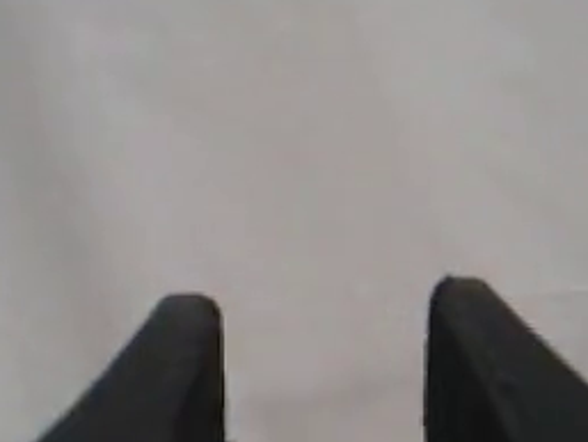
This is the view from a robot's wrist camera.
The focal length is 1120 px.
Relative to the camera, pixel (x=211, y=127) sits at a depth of 68.7 cm.
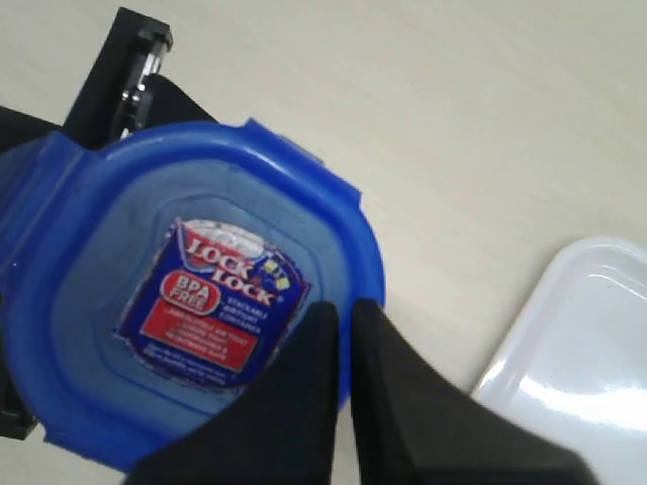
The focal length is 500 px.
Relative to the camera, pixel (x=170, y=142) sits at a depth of 11.2 cm.
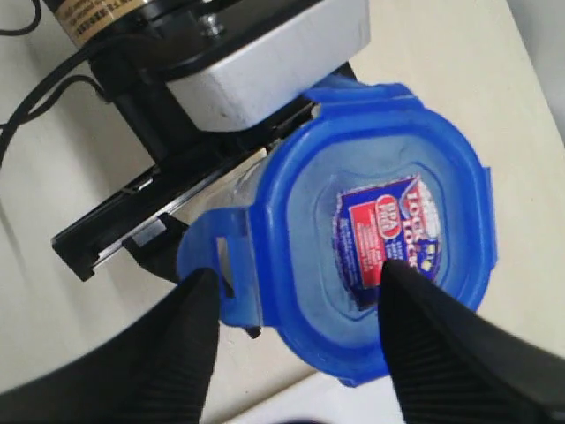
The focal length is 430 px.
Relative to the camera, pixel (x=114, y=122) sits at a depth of 29.5 cm.
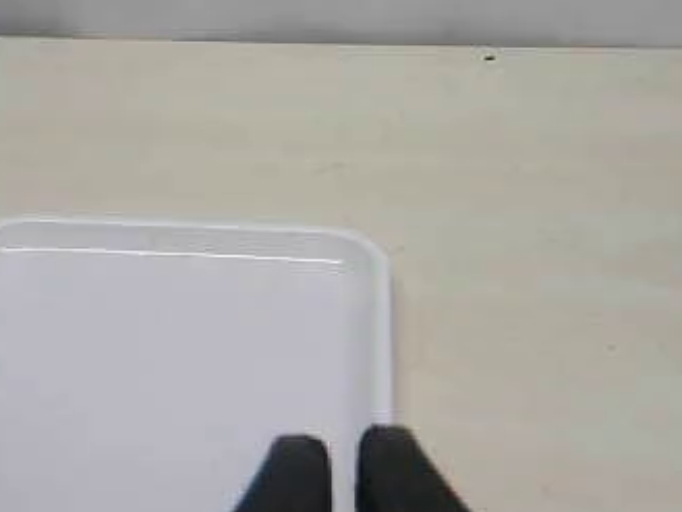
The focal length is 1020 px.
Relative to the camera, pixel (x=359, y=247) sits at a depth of 47.6 cm.
